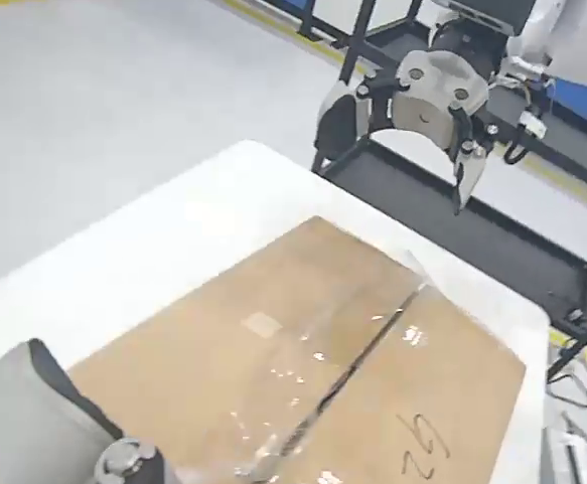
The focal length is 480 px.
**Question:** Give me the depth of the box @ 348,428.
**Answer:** Approximately 11.2 in.

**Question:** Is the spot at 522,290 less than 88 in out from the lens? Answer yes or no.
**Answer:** Yes.

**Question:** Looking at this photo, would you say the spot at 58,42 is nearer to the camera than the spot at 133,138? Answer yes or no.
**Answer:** No.

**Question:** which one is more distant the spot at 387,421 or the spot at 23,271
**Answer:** The spot at 23,271.

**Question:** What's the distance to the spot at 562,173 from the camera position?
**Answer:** Approximately 112.0 in.

